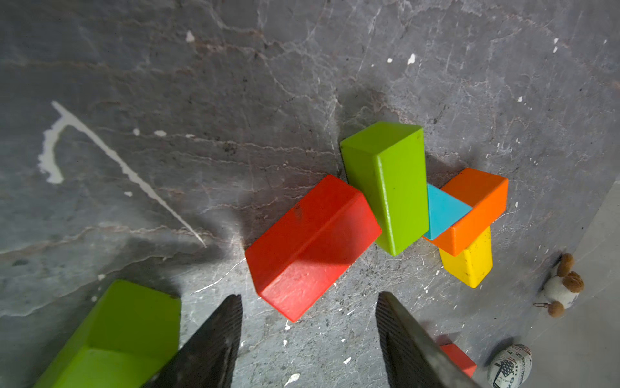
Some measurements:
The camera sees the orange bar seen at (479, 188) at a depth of 155 mm.
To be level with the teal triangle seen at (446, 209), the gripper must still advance 47 mm.
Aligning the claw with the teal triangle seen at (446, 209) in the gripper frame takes 81 mm right and 20 mm up.
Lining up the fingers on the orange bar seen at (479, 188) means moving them 121 mm right and 18 mm up.
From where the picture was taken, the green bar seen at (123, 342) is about 73 mm away.
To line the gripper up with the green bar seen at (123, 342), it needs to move 63 mm left.
